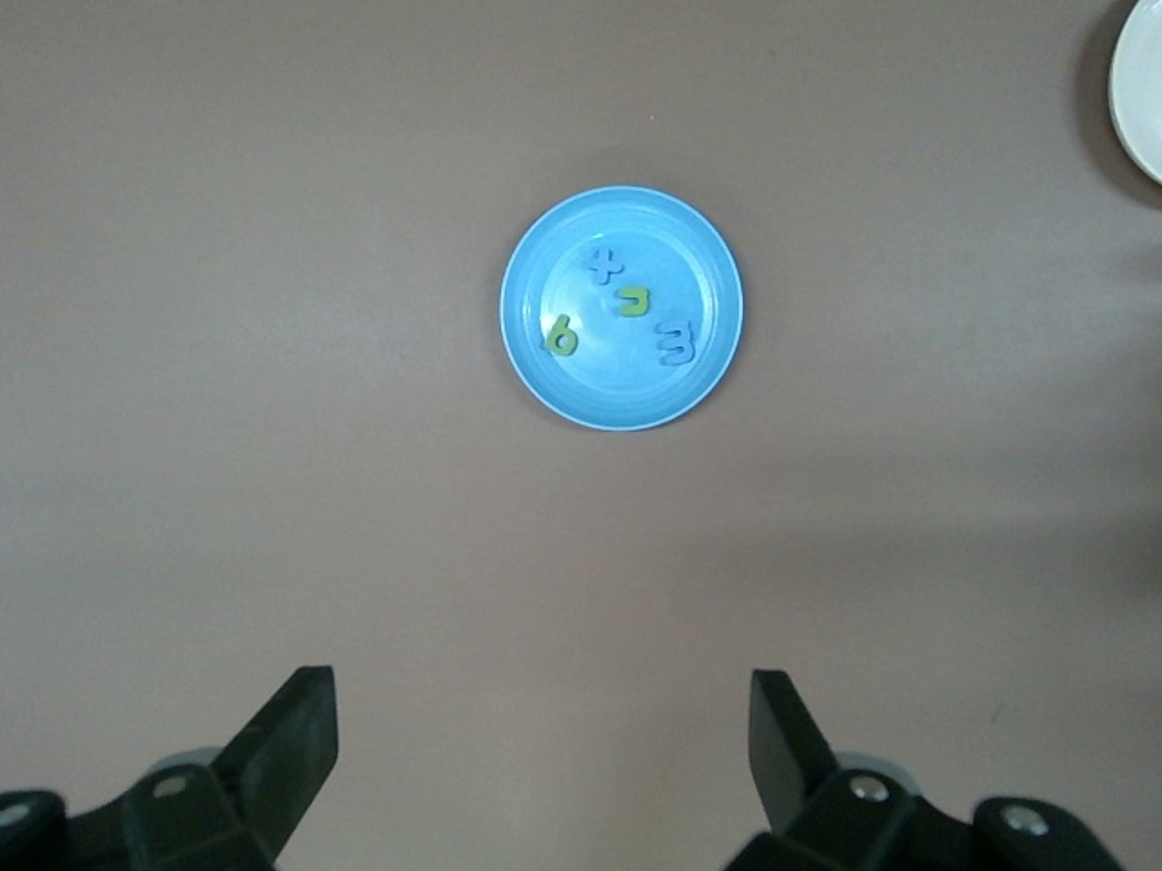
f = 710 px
Input: Looking at the blue plate, how wide is it?
Output: about 201 mm
Input: What distance separates the blue plate from the camera?
Output: about 603 mm
